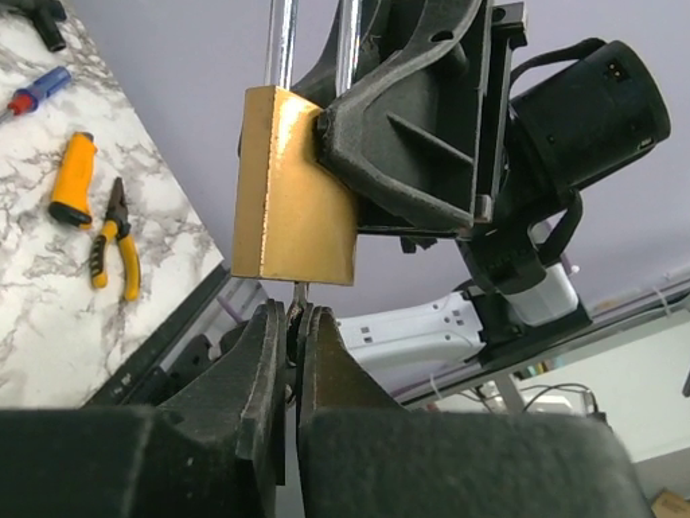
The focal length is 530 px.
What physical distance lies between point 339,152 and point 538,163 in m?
0.184

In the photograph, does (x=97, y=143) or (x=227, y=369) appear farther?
(x=97, y=143)

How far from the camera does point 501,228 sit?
1.030 feet

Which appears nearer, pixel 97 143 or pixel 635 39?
pixel 97 143

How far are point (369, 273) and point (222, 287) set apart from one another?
216mm

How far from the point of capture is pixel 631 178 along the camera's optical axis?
694mm

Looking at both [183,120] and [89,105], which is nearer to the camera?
[89,105]

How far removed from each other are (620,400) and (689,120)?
250.9 cm

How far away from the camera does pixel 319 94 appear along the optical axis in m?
0.165

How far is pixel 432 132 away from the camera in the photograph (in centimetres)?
19.5

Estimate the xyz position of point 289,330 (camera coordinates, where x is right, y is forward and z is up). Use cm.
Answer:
(-1.4, 13.1, -1.8)

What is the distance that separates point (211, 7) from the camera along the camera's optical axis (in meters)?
0.681

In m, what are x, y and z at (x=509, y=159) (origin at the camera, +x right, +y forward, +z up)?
(0.085, 0.277, 0.052)

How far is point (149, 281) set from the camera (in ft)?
1.898

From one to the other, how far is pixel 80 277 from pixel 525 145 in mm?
406

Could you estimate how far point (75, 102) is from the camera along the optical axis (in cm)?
58.9

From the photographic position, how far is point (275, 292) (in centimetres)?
82.3

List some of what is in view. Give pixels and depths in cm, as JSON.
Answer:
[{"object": "slim key", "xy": [300, 295], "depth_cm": 13.8}, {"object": "brass padlock", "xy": [292, 205], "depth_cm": 12.5}]
